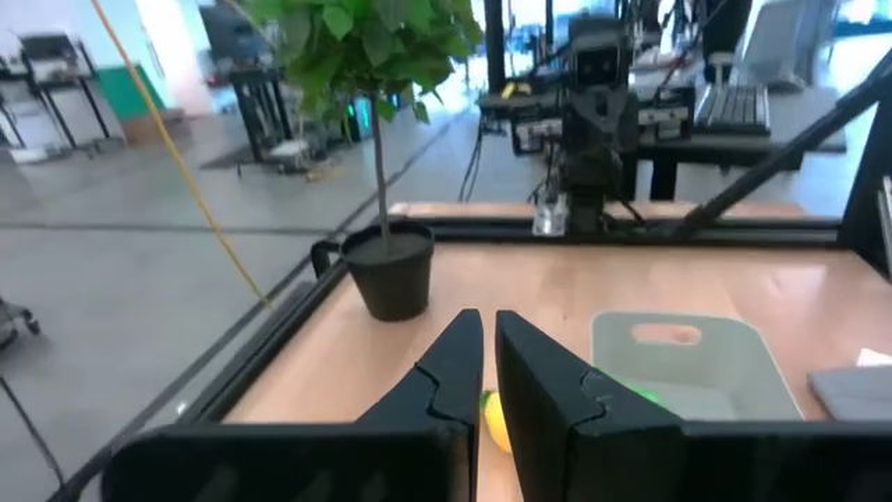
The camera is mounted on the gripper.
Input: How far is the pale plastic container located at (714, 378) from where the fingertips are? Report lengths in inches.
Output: Approx. 16.1 in.
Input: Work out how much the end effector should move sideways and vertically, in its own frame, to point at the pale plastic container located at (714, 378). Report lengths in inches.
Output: 9.5 in to the right and 7.9 in down.
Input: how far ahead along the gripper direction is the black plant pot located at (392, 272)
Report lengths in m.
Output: Approx. 0.392 m.
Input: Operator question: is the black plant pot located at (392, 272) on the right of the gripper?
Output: No.
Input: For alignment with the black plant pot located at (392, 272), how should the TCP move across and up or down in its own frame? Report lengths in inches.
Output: 3.1 in to the left and 5.6 in down.
